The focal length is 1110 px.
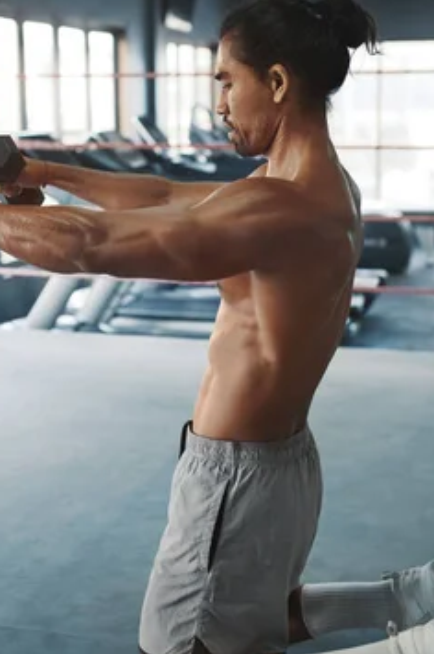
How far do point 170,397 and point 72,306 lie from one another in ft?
8.34

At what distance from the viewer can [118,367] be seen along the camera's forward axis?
11.6ft

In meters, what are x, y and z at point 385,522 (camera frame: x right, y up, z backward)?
(0.35, -0.40, -2.30)

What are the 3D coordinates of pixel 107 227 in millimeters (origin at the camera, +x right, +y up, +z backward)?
(-127, 115, -1283)

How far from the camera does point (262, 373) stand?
147 cm

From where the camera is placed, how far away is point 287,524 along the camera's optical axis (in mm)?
1519

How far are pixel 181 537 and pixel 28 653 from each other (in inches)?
17.2

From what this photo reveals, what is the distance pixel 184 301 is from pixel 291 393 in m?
4.31

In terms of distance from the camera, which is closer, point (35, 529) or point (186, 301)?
point (35, 529)

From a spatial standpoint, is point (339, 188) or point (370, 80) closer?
point (339, 188)

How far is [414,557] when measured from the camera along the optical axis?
213cm

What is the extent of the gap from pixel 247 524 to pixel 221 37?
65 centimetres

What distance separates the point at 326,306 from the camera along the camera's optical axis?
1.44m

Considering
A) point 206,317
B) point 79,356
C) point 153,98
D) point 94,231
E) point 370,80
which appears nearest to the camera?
point 94,231

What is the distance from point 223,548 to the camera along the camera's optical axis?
4.85ft

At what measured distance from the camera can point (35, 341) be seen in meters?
3.87

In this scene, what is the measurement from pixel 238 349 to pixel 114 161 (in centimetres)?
416

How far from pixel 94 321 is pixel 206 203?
3.78m

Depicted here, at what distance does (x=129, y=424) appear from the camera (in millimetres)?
2949

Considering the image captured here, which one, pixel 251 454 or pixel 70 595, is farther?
pixel 70 595

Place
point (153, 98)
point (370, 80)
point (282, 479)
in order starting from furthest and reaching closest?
point (370, 80) > point (153, 98) > point (282, 479)

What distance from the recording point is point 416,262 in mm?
8355

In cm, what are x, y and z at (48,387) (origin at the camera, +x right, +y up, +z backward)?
(-50, -18, -329)
